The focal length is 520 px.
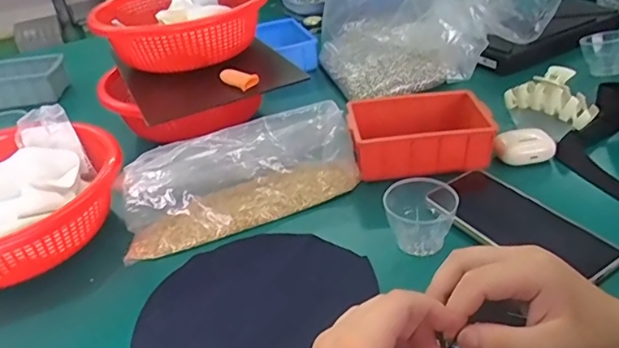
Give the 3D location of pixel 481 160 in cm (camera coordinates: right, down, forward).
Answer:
(17.9, -1.4, 54.4)

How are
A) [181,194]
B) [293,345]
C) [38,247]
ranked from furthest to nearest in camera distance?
[181,194] > [38,247] > [293,345]

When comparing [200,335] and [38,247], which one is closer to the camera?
[200,335]

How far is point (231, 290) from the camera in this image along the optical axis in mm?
441

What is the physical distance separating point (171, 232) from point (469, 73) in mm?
393

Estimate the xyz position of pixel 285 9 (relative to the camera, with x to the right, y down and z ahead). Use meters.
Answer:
(-0.051, -0.348, 1.104)

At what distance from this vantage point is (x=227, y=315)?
0.42 metres

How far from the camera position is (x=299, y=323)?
16.09 inches

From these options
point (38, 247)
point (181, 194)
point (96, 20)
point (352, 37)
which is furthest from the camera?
point (352, 37)

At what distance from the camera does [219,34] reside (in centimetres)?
63.8

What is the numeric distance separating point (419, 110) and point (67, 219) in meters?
0.39

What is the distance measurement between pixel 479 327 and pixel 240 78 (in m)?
0.41

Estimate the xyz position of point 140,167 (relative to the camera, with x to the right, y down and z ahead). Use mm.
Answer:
(-166, -7, 509)

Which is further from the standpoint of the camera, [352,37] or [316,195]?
[352,37]

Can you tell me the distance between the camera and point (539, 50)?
77.2 cm

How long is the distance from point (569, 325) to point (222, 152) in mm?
353

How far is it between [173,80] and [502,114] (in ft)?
1.40

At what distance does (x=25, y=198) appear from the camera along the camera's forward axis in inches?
20.14

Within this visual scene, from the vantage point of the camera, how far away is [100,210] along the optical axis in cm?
51.4

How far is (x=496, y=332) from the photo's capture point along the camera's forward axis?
0.29m

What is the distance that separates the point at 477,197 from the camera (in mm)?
541

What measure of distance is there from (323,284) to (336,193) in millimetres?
132

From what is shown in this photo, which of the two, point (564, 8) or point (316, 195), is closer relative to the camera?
point (316, 195)
